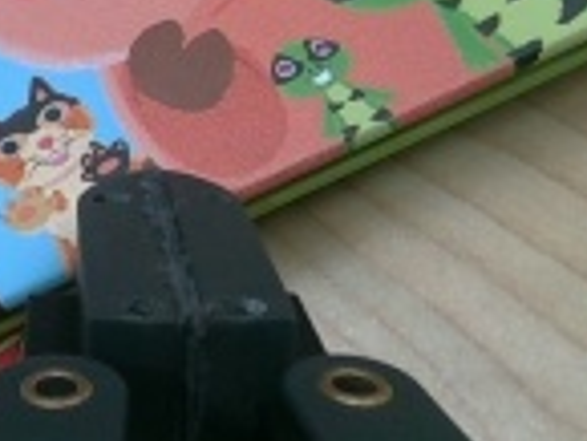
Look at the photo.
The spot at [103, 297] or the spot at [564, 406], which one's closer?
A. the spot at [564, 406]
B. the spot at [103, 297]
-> B
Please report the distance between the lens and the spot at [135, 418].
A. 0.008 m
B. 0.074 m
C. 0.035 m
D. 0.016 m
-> B
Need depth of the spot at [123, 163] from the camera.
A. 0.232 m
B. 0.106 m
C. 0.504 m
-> B
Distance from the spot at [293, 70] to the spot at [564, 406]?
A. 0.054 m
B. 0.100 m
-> A
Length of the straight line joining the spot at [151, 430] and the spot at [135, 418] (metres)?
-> 0.002 m
